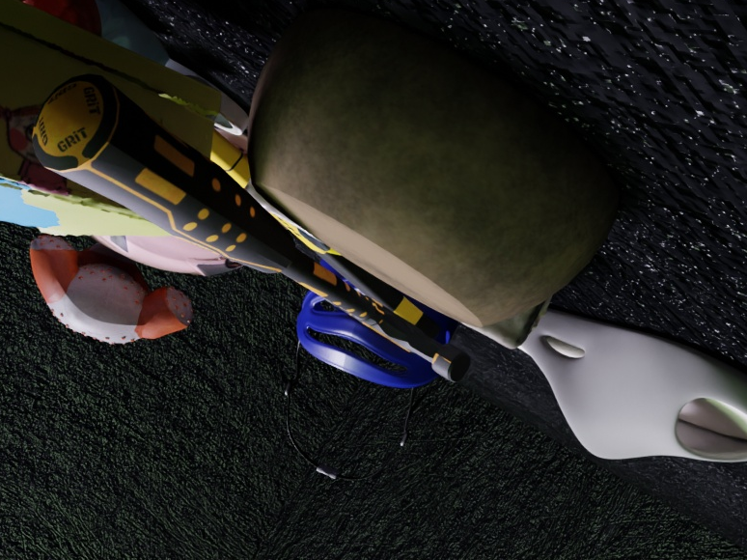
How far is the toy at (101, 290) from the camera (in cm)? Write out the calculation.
Edges: (29, 245), (187, 327)
Actual span: about 17.4 cm
Span in pixels = sqrt((187 - 29)^2 + (327 - 245)^2) = 178 px
Focal length: about 890 px
Distance from the camera = focal length * actual span / span in pixels = 890 * 17.4 / 178 = 87.0 cm
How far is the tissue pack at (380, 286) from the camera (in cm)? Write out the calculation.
Edges: (248, 191), (545, 311)
Actual span: about 18.9 cm
Span in pixels = sqrt((545 - 248)^2 + (311 - 191)^2) = 320 px
Distance from the camera = focal length * actual span / span in pixels = 890 * 18.9 / 320 = 52.6 cm
